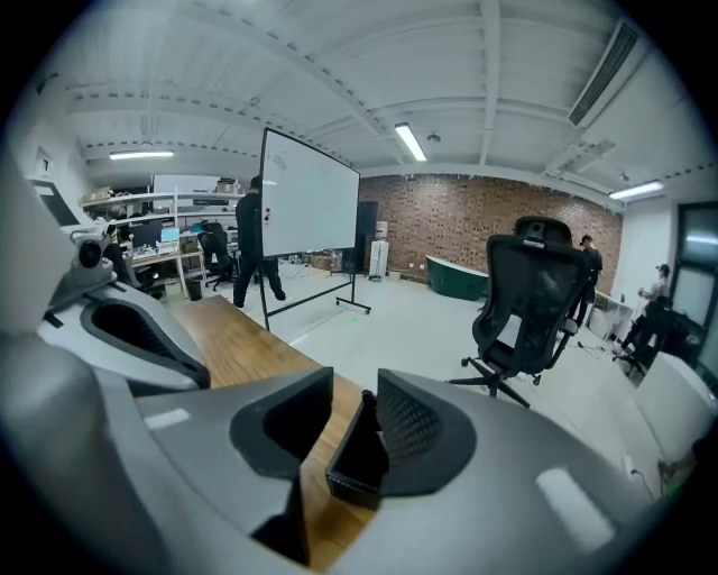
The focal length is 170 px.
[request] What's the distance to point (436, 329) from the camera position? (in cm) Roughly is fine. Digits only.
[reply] 195
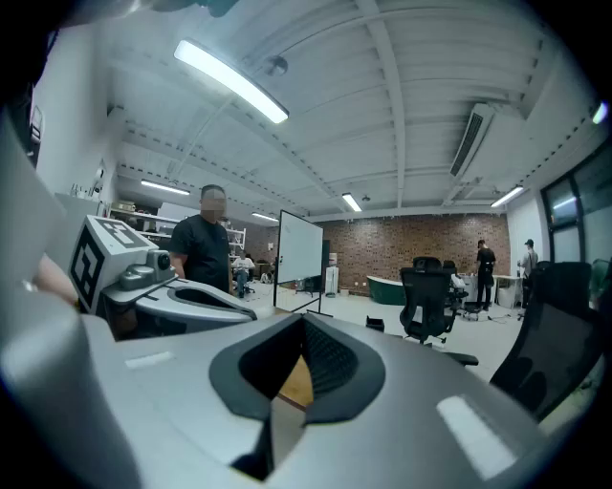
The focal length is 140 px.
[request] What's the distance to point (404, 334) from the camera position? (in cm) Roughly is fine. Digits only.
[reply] 181
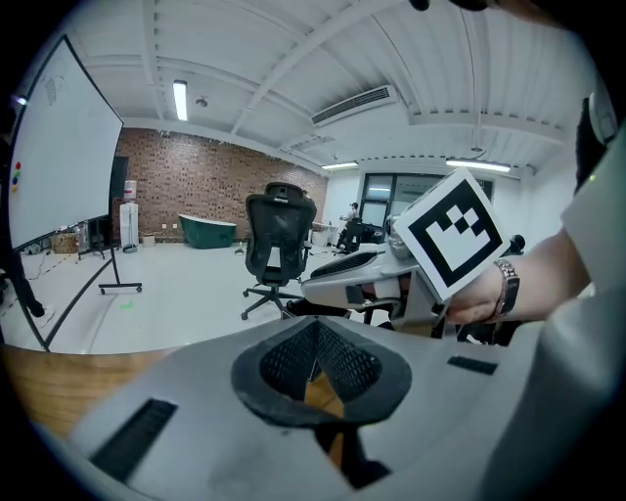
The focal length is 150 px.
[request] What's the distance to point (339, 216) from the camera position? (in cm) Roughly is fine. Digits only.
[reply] 507
